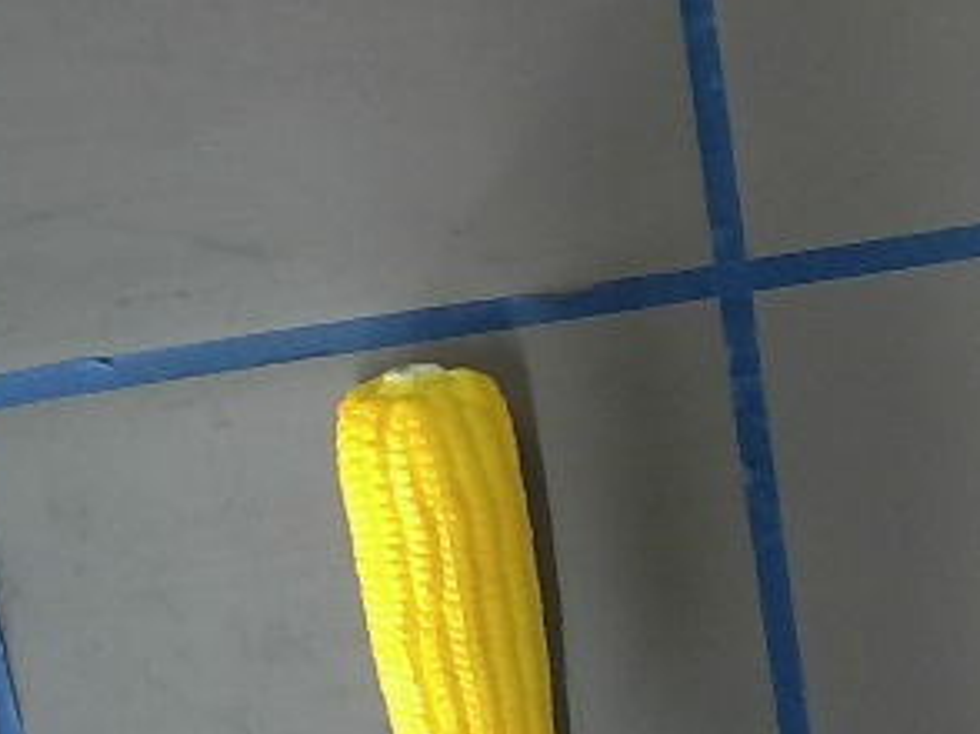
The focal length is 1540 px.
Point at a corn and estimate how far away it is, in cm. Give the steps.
Position in the image: (431, 478)
Opposite edges: (383, 682), (543, 653)
Size in pixels = √((543 - 383)² + (682 - 653)²) = 163 px
Real size ≈ 4.6 cm
Distance from the camera = focal length × real size / size in pixels = 1540 × 4.6 / 163 = 43.5 cm
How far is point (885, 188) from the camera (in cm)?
45.5
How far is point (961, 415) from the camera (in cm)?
46.5
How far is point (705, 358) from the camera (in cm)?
46.2
